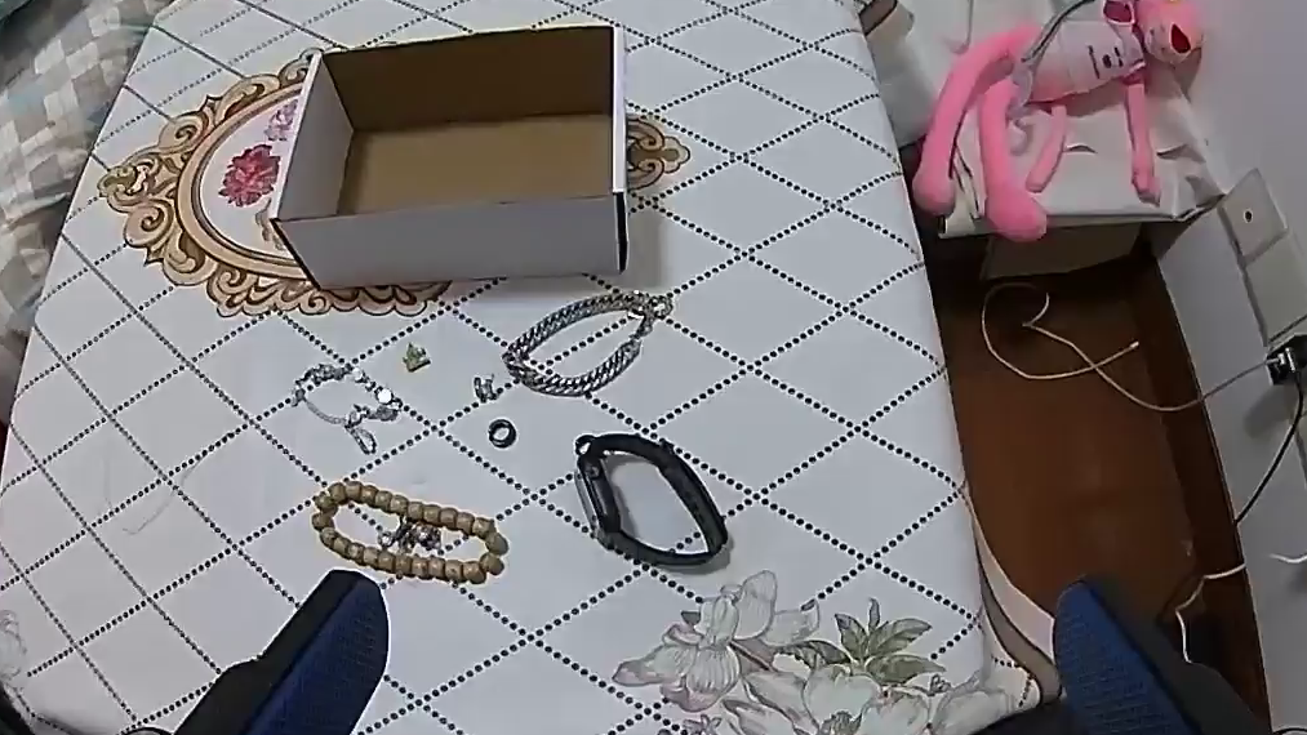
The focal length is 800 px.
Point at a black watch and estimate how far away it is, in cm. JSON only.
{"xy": [600, 502], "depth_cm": 36.5}
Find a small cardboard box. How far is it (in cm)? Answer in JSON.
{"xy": [479, 152], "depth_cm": 45.1}
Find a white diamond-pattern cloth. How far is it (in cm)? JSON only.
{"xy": [723, 712], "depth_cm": 33.5}
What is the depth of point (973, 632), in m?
0.36
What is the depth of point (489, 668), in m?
0.33
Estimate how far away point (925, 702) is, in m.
0.34
